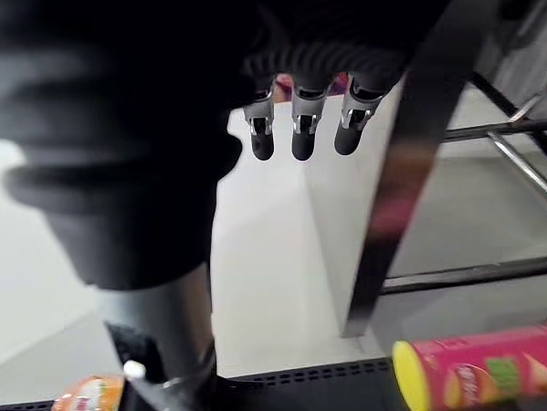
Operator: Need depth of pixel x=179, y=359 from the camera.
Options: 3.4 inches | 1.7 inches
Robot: 3.4 inches
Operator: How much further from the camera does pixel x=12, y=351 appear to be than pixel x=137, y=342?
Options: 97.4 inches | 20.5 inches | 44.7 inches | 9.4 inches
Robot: 20.5 inches
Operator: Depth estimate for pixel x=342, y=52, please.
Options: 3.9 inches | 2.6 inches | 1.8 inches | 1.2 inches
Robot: 2.6 inches
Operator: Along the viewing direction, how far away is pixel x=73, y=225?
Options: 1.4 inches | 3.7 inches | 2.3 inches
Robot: 2.3 inches
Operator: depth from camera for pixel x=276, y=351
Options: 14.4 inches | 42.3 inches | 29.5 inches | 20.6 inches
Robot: 20.6 inches
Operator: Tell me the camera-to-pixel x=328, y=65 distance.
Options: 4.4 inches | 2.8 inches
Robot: 2.8 inches
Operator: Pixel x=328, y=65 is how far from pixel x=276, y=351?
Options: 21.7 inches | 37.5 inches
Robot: 21.7 inches
